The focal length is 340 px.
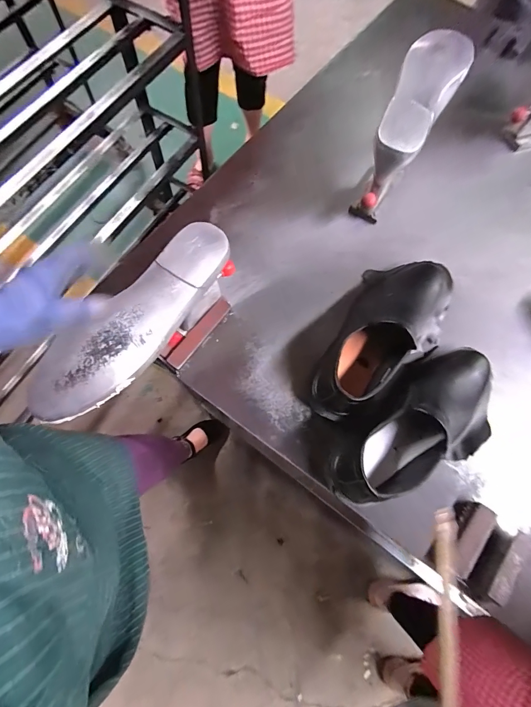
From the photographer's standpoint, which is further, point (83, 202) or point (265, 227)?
point (83, 202)

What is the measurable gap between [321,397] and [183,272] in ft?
0.897

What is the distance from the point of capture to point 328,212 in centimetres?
66.0

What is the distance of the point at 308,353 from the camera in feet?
1.849

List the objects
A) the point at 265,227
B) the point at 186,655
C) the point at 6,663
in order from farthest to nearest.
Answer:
1. the point at 186,655
2. the point at 265,227
3. the point at 6,663

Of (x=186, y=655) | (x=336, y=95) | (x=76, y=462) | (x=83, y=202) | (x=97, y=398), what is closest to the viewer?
(x=97, y=398)

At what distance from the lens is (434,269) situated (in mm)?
588

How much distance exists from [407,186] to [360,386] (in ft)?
1.389

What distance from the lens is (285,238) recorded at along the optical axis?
25.23 inches

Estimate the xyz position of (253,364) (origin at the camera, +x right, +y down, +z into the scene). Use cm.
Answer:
(-2.0, 1.9, 56.5)

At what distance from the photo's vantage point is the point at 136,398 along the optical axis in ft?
4.046

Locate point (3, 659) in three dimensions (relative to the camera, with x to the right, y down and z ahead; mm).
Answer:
(-135, 158, 176)

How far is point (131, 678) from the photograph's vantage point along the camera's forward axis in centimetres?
100.1

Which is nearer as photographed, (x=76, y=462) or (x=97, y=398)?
(x=97, y=398)

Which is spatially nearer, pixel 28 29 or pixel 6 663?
pixel 6 663

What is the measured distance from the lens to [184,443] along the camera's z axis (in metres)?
1.161

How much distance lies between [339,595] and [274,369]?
0.933m

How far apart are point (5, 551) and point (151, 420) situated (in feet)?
3.560

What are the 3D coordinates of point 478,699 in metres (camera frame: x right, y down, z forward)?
(0.345, 0.562, 0.562)

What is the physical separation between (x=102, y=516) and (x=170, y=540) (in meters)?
0.767

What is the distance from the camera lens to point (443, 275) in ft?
1.940

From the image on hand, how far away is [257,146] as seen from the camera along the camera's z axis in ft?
2.199

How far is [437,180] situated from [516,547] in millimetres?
652
